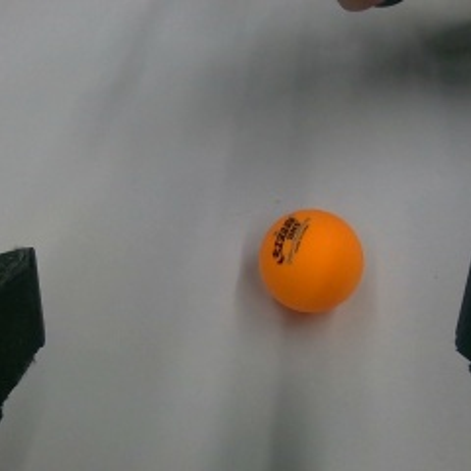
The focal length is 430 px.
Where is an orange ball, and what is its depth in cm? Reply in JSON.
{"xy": [311, 260], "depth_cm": 15.3}
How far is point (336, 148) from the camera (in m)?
0.227
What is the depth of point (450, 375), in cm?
16.2
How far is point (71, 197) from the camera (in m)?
0.225
